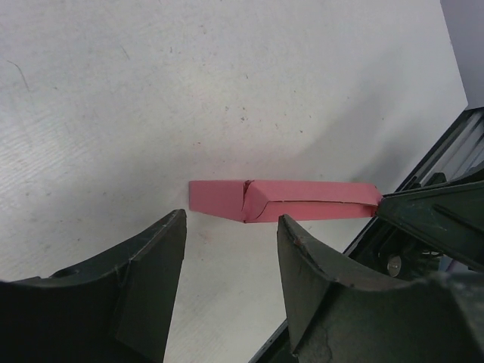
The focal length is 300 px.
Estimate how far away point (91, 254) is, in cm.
20.4
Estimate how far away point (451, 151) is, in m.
0.480
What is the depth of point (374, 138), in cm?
36.8
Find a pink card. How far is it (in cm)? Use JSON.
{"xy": [243, 200], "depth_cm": 17.1}
